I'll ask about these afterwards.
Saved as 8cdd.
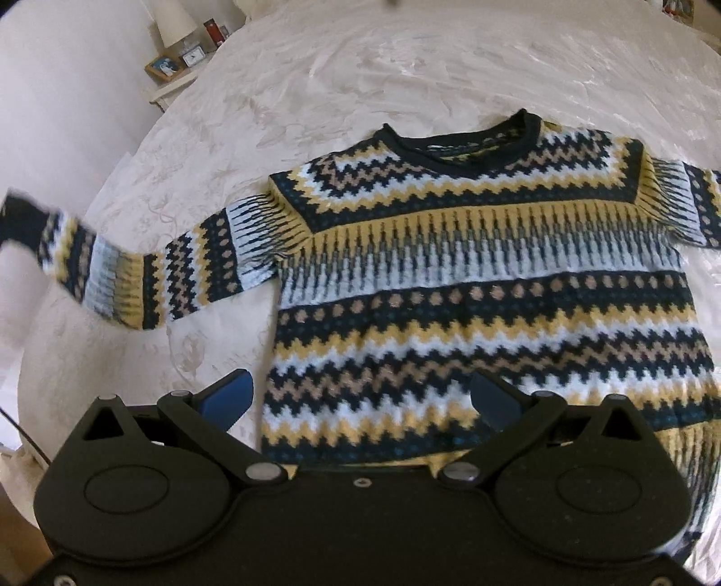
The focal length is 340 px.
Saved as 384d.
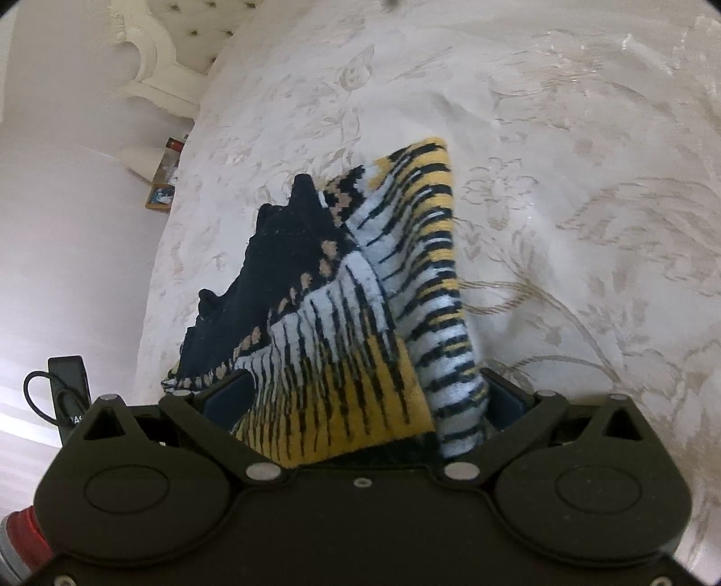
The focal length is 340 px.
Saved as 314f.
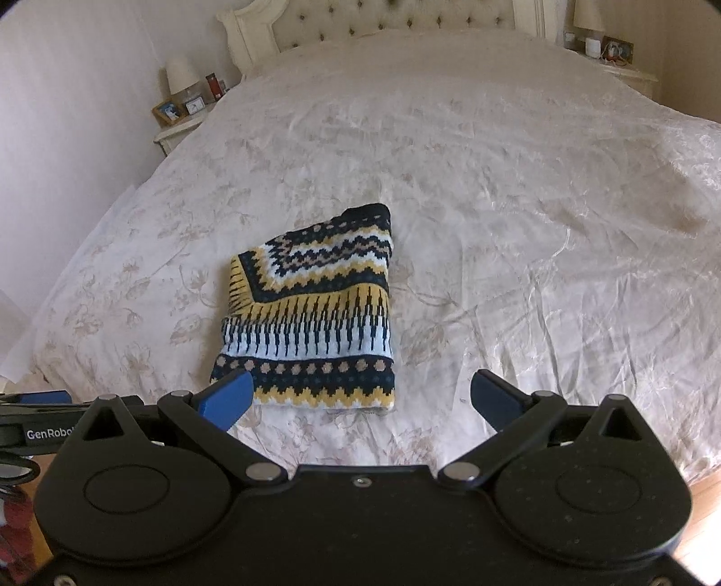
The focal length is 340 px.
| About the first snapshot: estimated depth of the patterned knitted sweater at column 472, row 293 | 0.241 metres |
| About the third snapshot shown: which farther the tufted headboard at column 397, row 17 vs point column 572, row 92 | The tufted headboard at column 397, row 17 |
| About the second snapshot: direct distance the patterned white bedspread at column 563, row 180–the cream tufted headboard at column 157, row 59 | 1.587 metres |
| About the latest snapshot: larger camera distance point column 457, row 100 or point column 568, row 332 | Point column 457, row 100 |
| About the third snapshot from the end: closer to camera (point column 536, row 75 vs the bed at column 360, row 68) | Point column 536, row 75 |
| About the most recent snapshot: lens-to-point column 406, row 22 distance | 1.241 metres |
